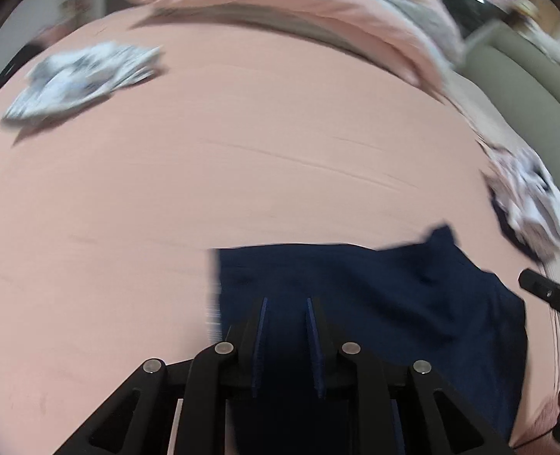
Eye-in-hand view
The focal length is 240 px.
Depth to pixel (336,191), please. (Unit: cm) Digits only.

24.2

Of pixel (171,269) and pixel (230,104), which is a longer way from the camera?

pixel (230,104)

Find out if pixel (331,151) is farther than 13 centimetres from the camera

Yep.

